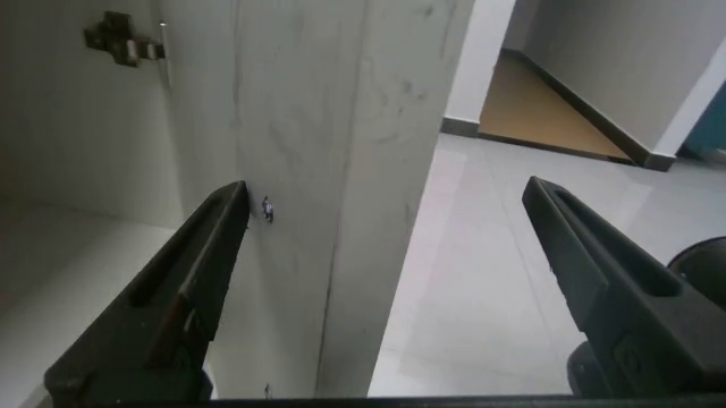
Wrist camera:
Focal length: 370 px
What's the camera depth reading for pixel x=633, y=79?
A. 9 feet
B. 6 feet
B. 6 feet
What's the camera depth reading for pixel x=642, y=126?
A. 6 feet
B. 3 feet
A. 6 feet
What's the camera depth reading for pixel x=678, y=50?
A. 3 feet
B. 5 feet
B. 5 feet
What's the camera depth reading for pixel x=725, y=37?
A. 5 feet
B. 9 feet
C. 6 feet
A. 5 feet
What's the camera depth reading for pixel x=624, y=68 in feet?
6 feet
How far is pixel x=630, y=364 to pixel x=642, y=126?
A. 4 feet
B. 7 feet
B. 7 feet
